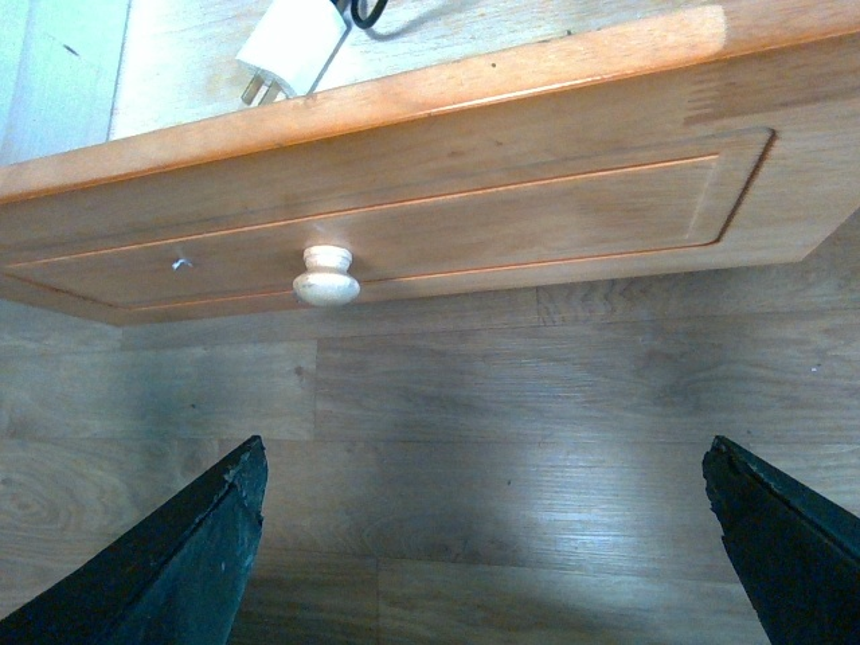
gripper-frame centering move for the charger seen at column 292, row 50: left by 0.081 m; up by 0.057 m
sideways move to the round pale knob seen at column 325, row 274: left by 0.047 m
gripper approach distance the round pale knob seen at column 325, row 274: 0.104 m
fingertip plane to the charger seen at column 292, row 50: 0.234 m
